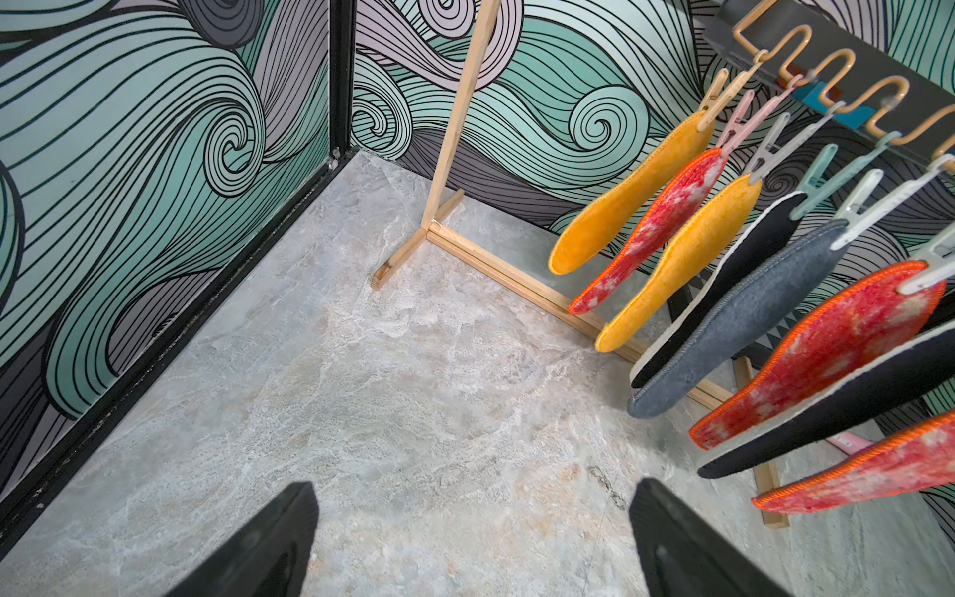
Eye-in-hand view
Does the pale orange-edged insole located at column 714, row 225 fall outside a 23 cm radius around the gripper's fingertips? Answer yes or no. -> Yes
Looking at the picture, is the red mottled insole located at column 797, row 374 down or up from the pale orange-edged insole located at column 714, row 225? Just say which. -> Down
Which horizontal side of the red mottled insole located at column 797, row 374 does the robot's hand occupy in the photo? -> Left
